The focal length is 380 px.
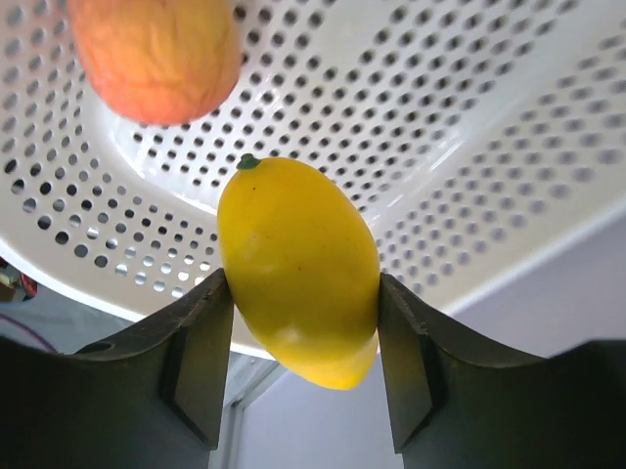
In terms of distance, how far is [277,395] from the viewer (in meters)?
0.44

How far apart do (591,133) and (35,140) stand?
0.26 metres

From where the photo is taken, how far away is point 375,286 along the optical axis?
132mm

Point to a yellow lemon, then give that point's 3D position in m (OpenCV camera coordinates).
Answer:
[298, 269], at (-0.005, 0.011, 0.118)

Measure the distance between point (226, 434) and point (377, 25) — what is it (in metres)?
0.52

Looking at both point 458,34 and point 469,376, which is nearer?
point 469,376

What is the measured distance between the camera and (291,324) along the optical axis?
123mm

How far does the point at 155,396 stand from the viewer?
69 millimetres

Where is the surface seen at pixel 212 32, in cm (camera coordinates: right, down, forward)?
(-3.8, -7.5, 14.1)

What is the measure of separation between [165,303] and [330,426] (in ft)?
0.64

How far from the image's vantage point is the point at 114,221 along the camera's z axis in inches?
9.00

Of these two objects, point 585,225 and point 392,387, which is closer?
point 392,387

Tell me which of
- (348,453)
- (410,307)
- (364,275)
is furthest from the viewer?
(348,453)

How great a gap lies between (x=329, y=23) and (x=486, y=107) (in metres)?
0.10

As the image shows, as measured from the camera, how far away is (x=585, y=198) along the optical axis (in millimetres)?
173

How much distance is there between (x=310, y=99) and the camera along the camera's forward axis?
21.4 cm

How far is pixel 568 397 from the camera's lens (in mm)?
41

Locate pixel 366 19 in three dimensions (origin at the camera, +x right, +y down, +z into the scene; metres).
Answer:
(0.025, -0.105, 0.185)
